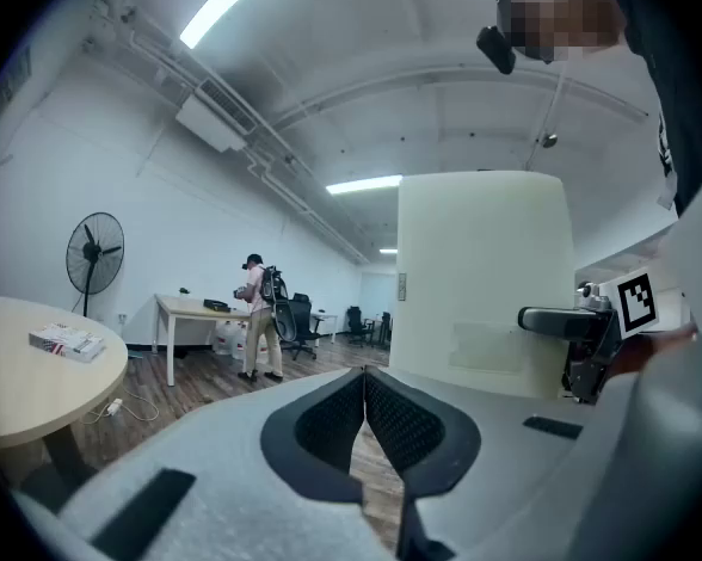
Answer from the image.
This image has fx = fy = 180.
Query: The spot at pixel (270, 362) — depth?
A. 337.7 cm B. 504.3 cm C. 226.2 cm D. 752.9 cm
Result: C
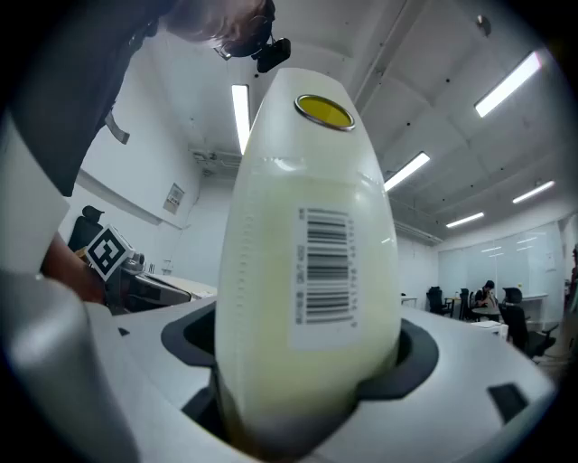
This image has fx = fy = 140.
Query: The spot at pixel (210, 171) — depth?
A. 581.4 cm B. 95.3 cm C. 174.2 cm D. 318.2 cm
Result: D
